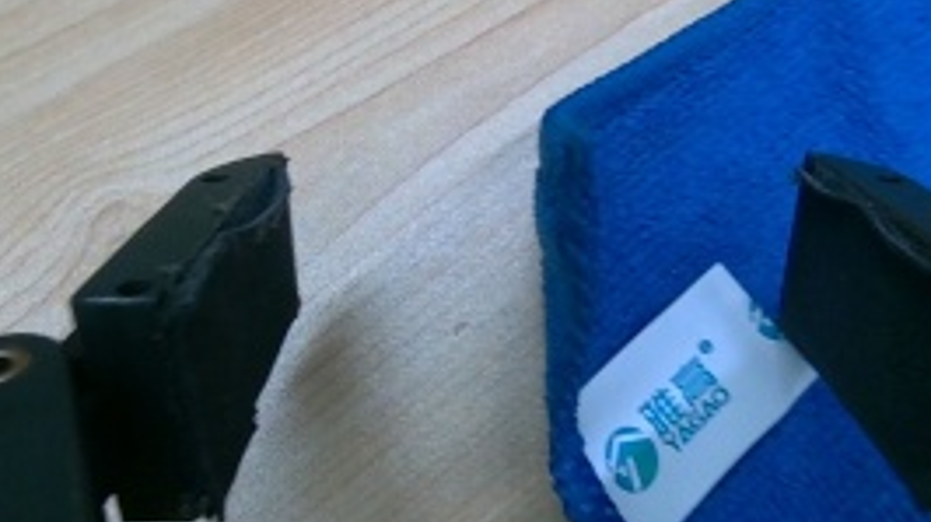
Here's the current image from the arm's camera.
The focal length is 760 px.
Hey, how wide's the small white tag located at (698,387)? Measure in centimeters.
=> 2.0 cm
The small white tag located at (698,387) length?
Options: 1.5 cm | 3.3 cm
=> 3.3 cm
Can you tell how far the small white tag located at (698,387) is from the camera?
Options: 10.4 cm | 4.9 cm | 2.3 cm | 1.1 cm
=> 10.4 cm
